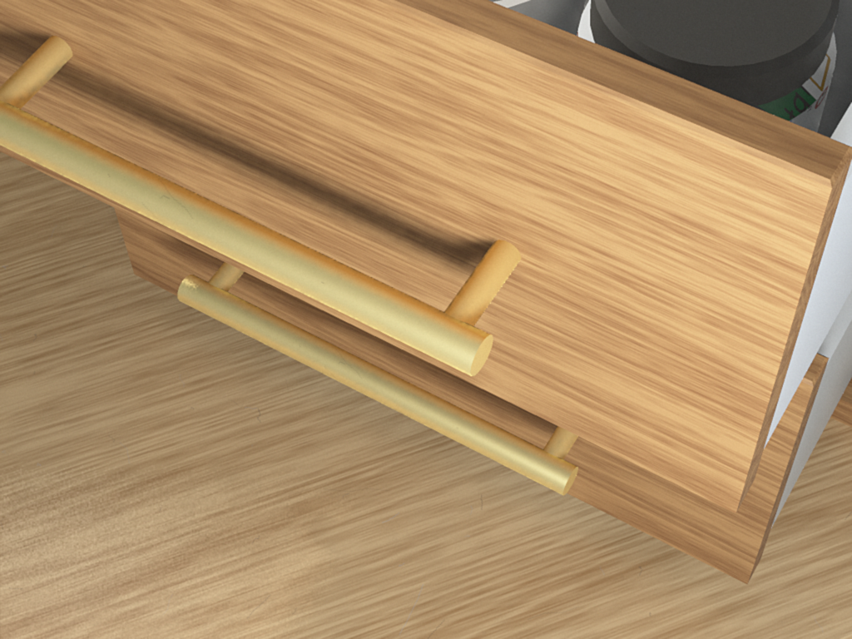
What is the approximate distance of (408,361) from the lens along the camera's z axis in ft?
1.971

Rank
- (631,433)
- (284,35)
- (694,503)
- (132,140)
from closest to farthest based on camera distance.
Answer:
(284,35)
(631,433)
(132,140)
(694,503)

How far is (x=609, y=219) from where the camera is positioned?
1.179ft

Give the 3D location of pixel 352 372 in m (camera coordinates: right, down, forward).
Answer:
(-0.026, 0.019, 0.557)

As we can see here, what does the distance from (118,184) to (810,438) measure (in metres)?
0.297

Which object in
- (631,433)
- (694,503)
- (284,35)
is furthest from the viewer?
(694,503)

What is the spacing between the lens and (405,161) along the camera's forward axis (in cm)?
38.7

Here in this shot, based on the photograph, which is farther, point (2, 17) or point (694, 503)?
point (694, 503)

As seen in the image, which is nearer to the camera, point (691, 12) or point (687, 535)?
point (691, 12)

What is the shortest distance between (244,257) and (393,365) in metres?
0.224

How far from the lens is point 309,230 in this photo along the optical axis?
17.22 inches

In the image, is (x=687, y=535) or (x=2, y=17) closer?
(x=2, y=17)

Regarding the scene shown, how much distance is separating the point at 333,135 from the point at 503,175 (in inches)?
2.00

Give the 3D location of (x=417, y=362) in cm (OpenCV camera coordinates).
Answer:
(-0.3, 1.6, 59.8)

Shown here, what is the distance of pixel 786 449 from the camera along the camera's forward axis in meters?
0.506

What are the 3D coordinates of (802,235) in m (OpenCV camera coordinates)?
(0.078, -0.018, 0.328)

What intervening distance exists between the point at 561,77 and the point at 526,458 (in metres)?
0.226

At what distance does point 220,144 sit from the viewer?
0.428 metres

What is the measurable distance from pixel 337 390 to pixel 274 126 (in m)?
0.267

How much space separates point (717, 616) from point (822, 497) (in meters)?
0.069

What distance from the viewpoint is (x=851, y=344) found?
56.3 centimetres

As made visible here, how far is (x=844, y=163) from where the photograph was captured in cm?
31.6

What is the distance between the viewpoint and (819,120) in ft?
1.316
